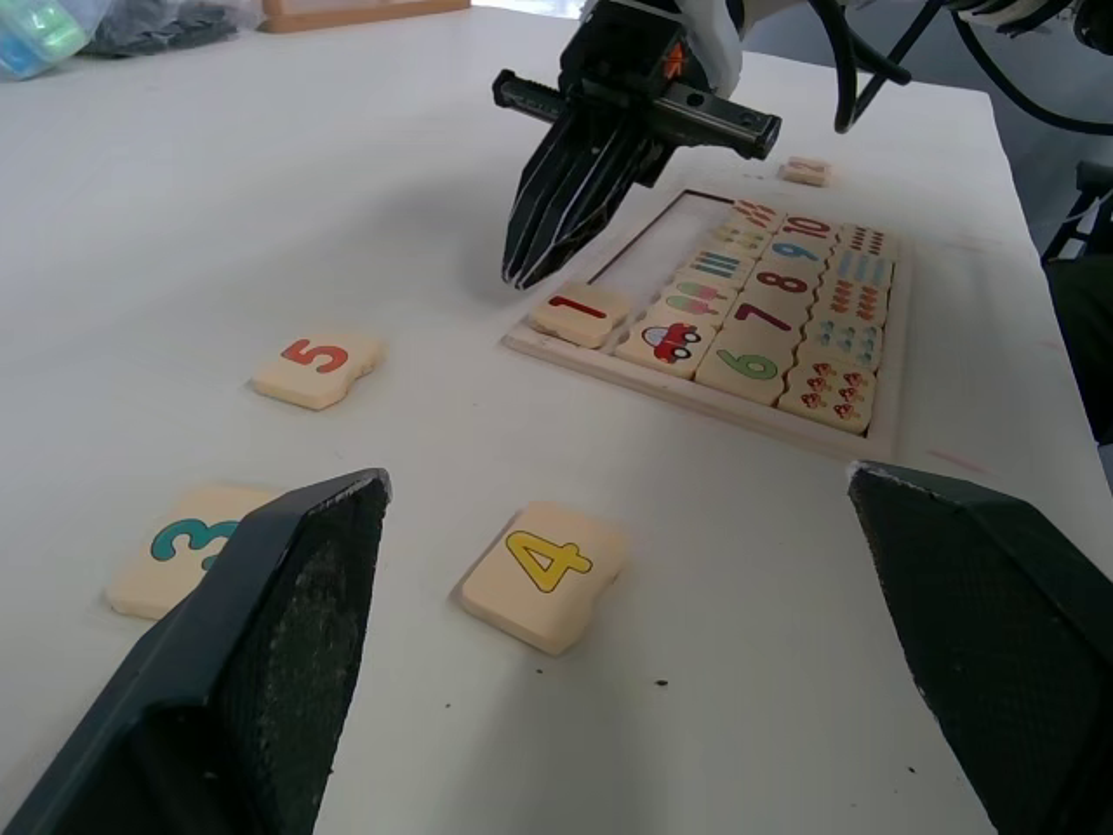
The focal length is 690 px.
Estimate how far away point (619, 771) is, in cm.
12.3
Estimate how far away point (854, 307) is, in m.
0.276
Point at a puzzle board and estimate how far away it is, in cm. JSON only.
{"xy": [689, 225], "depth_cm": 33.8}
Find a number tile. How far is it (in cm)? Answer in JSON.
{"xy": [581, 313], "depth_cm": 24.7}
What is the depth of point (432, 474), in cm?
18.0
